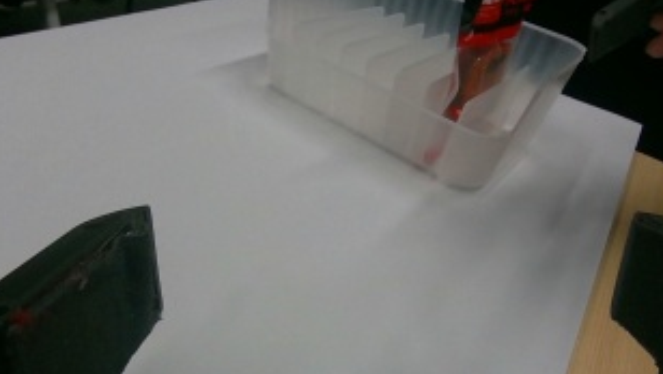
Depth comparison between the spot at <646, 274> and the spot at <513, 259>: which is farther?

It would be the spot at <513, 259>.

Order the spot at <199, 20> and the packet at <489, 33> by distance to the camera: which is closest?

The packet at <489, 33> is the nearer one.

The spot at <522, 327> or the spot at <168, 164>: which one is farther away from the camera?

The spot at <168, 164>, I'd say.

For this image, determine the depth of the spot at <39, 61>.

15.5 in from the camera.

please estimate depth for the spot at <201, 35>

The camera is 19.4 in from the spot at <201, 35>.

